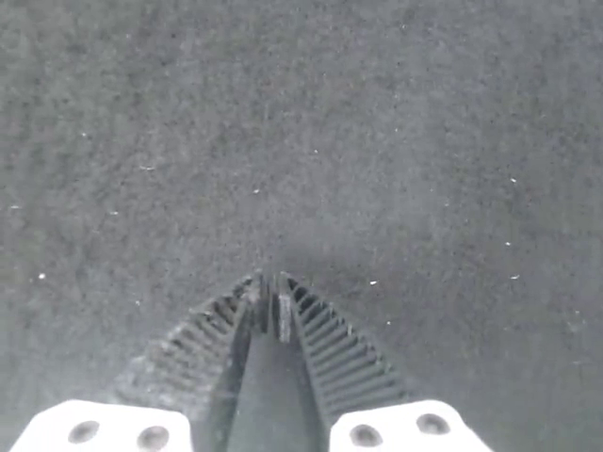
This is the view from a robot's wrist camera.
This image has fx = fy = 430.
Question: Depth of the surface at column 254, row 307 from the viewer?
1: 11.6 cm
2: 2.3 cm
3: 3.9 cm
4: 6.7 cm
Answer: 1

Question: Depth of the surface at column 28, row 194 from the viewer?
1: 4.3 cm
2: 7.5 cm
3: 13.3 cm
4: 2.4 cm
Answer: 3

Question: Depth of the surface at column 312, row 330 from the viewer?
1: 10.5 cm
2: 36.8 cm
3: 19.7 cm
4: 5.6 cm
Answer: 1

